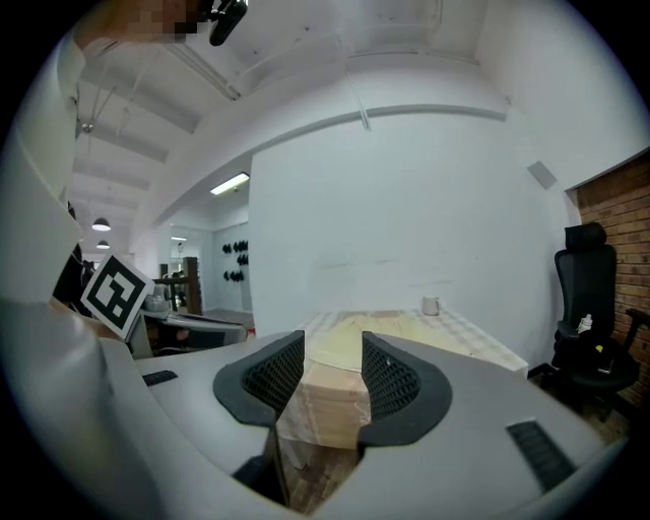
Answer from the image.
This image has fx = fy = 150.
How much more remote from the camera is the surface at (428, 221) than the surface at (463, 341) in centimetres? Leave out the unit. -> 40.5
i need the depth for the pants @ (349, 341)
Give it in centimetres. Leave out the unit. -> 53.2
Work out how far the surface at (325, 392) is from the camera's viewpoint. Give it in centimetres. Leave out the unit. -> 30.0
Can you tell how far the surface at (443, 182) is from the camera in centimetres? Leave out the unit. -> 74.9
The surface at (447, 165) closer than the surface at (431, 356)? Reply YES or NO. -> NO
